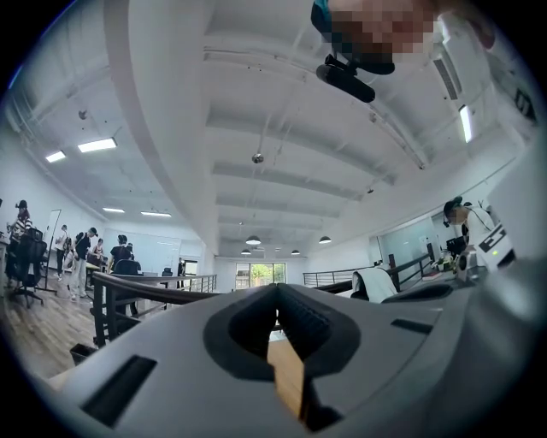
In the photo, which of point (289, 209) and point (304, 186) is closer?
point (304, 186)

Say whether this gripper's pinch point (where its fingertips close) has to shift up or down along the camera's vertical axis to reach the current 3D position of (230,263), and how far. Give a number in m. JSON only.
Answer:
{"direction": "down", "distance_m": 1.991}

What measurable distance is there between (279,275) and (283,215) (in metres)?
3.09

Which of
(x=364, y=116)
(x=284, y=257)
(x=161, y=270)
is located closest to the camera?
(x=364, y=116)

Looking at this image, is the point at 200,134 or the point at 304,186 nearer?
the point at 200,134

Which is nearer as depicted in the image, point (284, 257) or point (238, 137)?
point (238, 137)

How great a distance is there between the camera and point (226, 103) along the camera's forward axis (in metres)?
1.76

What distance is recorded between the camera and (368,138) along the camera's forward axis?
226.6 cm

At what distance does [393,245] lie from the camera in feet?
14.01

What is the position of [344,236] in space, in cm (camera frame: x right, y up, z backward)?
(303.7, -73.1, -517.1)

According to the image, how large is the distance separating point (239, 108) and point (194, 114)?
2.796 feet

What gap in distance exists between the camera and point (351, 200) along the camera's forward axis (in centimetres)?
468.4

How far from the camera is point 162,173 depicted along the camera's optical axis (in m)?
1.19

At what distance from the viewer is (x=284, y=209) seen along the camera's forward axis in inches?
199.29

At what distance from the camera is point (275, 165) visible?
331.1 cm

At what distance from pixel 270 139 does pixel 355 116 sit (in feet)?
5.93

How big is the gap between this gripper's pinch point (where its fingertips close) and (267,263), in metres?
6.38

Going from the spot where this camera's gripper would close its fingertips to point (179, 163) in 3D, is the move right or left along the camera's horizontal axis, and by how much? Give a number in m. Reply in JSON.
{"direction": "left", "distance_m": 1.314}

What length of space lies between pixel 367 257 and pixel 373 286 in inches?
197.79

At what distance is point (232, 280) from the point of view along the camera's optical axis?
5397mm

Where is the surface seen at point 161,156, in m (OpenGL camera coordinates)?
(-1.180, 0.658, -1.018)

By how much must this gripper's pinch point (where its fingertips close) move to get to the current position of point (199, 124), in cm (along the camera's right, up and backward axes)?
(-125.5, 165.6, -159.4)

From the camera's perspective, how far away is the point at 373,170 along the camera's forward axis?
10.450ft

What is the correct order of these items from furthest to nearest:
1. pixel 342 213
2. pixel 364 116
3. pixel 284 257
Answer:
pixel 284 257 → pixel 342 213 → pixel 364 116

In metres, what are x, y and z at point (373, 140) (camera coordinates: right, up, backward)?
(2.347, 1.856, -2.301)

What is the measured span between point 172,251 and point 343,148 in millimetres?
6302

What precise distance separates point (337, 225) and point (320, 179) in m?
2.70
